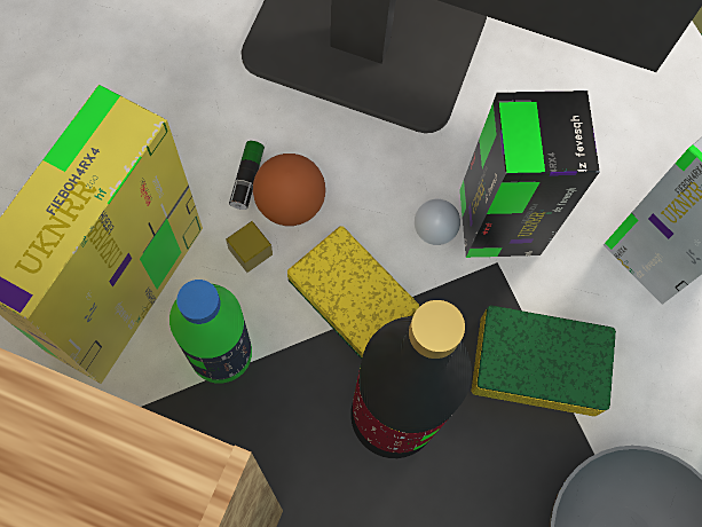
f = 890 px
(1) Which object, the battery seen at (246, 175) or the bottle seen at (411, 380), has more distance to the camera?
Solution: battery
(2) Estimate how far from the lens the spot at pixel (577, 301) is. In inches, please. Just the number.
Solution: 32.4
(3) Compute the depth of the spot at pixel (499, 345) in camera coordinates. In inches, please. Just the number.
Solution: 30.3
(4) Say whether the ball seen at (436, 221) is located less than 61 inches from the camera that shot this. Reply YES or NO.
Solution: YES
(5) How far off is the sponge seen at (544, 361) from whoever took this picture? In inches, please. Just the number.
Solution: 30.2
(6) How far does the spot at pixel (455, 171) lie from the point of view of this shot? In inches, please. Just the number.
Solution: 34.0
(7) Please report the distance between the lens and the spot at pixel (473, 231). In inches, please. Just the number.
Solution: 31.2
